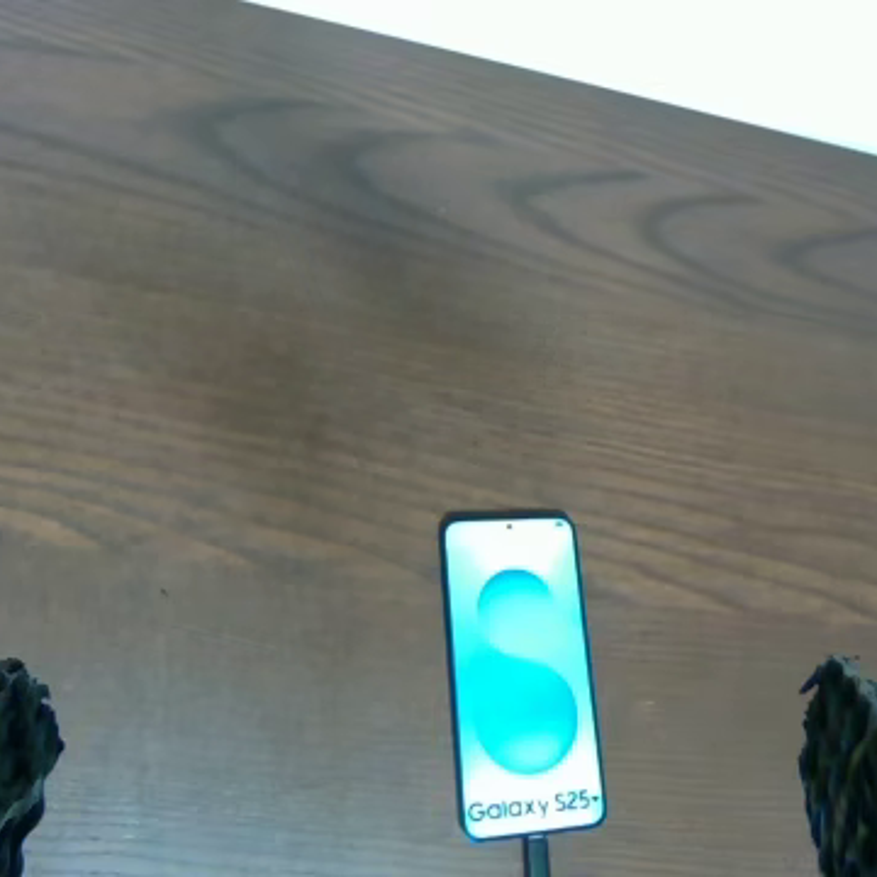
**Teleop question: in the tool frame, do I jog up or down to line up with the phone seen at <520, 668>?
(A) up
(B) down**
(B) down

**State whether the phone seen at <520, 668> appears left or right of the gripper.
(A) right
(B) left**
(A) right

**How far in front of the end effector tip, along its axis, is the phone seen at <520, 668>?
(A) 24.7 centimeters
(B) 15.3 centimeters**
(A) 24.7 centimeters

